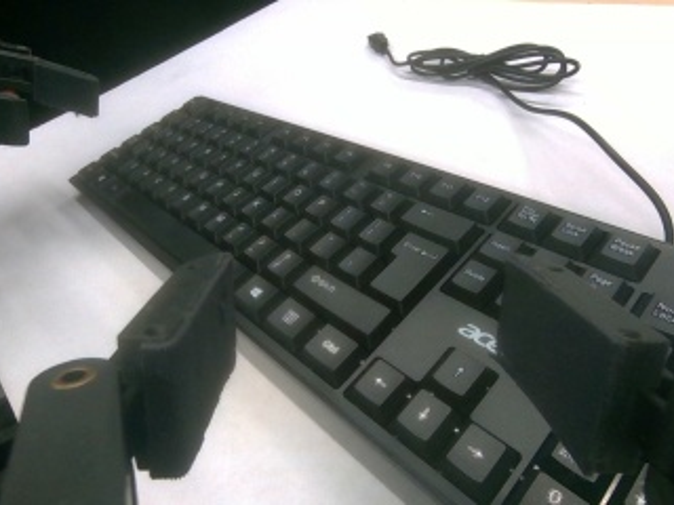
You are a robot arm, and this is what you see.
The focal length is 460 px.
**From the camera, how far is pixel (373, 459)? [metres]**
0.159 metres

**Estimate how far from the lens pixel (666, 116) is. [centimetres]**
25.9 centimetres

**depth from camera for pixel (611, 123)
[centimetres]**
26.6 centimetres

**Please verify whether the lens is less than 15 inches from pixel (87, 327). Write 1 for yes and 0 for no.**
1

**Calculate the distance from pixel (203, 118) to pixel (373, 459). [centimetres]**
28.6 centimetres

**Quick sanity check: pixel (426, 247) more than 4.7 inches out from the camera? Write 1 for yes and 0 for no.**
1

